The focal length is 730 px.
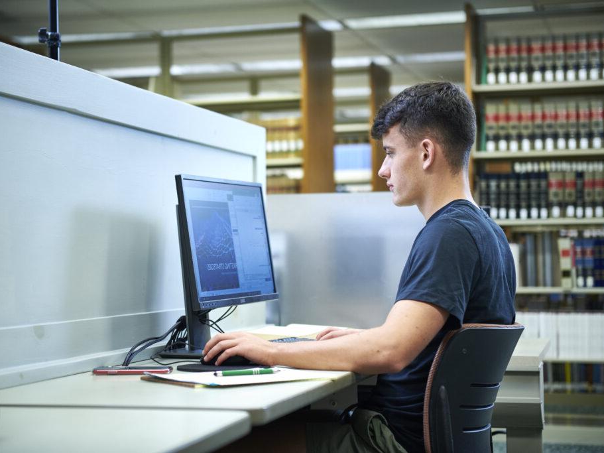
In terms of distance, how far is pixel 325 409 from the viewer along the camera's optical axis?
166 cm

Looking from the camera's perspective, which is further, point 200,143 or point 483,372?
point 200,143

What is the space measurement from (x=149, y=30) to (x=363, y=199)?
4.47 m

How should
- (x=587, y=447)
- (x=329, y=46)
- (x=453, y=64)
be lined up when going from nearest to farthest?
(x=587, y=447) < (x=329, y=46) < (x=453, y=64)

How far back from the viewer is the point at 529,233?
4.76 metres

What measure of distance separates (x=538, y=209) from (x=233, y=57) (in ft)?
11.6

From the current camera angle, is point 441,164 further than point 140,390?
Yes

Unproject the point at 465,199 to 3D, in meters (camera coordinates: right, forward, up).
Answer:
(0.35, 1.57, 0.06)

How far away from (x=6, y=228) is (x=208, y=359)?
46 cm

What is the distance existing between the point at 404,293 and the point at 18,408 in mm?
698

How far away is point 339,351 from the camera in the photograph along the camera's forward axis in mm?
1377

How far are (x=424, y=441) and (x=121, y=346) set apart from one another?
0.68m

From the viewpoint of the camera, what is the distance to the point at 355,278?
2303 mm

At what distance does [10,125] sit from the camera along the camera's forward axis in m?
1.32

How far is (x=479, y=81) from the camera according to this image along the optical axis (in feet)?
16.0

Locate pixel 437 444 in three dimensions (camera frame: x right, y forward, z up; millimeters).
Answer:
(254, 1370, -408)

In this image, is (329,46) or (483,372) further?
(329,46)

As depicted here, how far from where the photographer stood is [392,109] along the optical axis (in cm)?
166

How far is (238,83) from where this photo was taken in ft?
26.3

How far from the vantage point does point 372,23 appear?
5.99m

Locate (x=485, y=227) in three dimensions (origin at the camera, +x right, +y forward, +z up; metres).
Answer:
(0.37, 1.48, 0.00)

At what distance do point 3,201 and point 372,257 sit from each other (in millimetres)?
1253

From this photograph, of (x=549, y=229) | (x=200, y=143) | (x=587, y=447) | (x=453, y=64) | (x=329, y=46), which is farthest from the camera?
(x=453, y=64)
